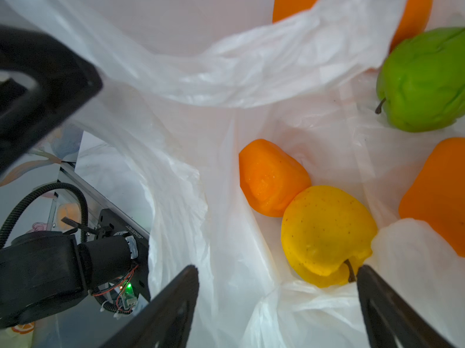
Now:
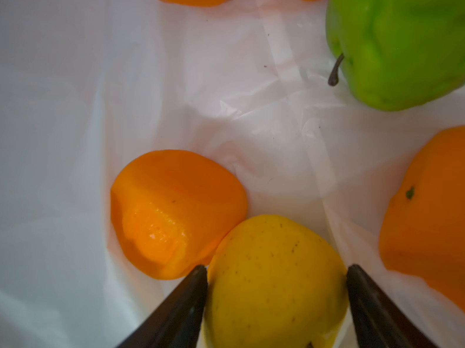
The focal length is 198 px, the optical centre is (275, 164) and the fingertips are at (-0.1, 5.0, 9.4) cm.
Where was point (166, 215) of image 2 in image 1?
[275, 168]
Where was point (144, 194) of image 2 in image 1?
[264, 154]
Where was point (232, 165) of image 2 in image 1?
[300, 159]
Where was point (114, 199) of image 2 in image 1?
[241, 159]
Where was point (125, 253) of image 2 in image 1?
[242, 189]
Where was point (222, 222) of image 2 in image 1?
[299, 184]
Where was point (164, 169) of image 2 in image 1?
[270, 147]
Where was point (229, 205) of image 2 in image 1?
[303, 176]
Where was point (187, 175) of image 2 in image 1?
[281, 155]
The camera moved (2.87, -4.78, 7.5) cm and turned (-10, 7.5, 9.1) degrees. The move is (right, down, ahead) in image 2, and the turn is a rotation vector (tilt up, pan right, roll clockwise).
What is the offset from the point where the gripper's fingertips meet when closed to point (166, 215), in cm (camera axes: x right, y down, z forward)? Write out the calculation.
Same point in image 1: (275, 168)
Lens distortion: small
With the camera's turn undone = (275, 168) rotated by (10, -7.5, -9.1) degrees = (247, 135)
Disparity in x = 247 - 166 = 81 px
Pixels from centre = 247 - 275 = -28 px
Depth = (focal length × move right - pixels from centre × move ahead) / disparity = (198 × 2.87 - (-28) × 7.5) / 81 = (568.26 - (-210)) / 81 = 778.26 / 81 = 9.6 cm
Right of the camera = (x - centre x) × depth / focal length = (166 - 275) × 9.6 / 198 = -5.3 cm
Down from the camera = (y - centre y) × depth / focal length = (215 - 164) × 9.6 / 198 = 2.5 cm
From the fingertips = (right, down, depth) - fingertips = (-5.3, 2.5, 9.6) - (-0.1, 5.0, 9.4) = (-5.2, -2.5, 0.2) cm
Is that point where the fingertips would close? no
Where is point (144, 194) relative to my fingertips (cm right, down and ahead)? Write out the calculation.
Same point in image 1: (264, 154)
Lens distortion: small
With the camera's turn undone = (264, 154) rotated by (10, -7.5, -9.1) degrees = (233, 122)
Disparity in x = 233 - 144 = 89 px
Pixels from centre = 233 - 275 = -42 px
Depth = (focal length × move right - pixels from centre × move ahead) / disparity = (198 × 2.87 - (-42) × 7.5) / 89 = (568.26 - (-315)) / 89 = 883.26 / 89 = 9.9 cm
Right of the camera = (x - centre x) × depth / focal length = (144 - 275) × 9.9 / 198 = -6.6 cm
Down from the camera = (y - centre y) × depth / focal length = (194 - 164) × 9.9 / 198 = 1.5 cm
From the fingertips = (right, down, depth) - fingertips = (-6.6, 1.5, 9.9) - (-0.1, 5.0, 9.4) = (-6.5, -3.5, 0.5) cm
Is that point where the fingertips would close? no
